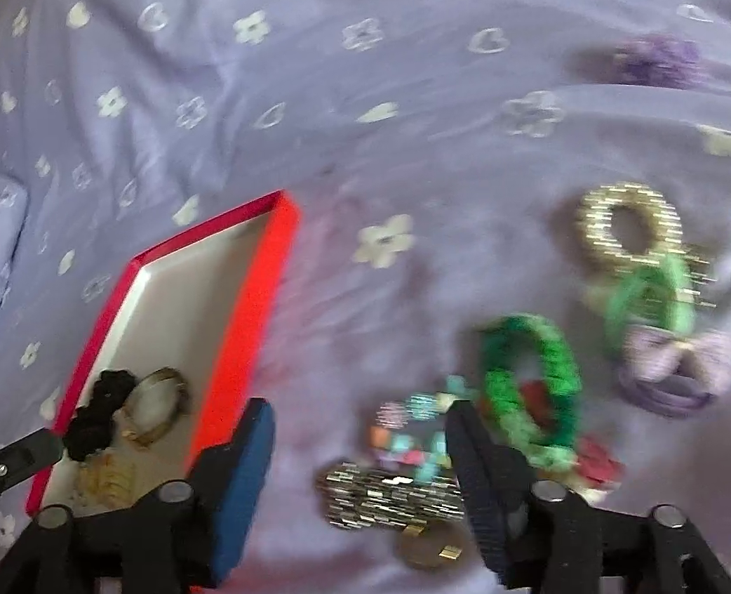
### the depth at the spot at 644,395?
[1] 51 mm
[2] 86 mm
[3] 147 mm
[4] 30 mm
3

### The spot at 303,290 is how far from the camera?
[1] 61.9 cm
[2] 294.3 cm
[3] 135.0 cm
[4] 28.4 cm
4

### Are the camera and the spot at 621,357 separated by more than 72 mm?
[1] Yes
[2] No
1

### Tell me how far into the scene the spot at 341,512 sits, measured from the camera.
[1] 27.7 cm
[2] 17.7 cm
2

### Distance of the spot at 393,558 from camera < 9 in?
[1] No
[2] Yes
2

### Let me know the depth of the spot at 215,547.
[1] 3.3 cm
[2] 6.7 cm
2

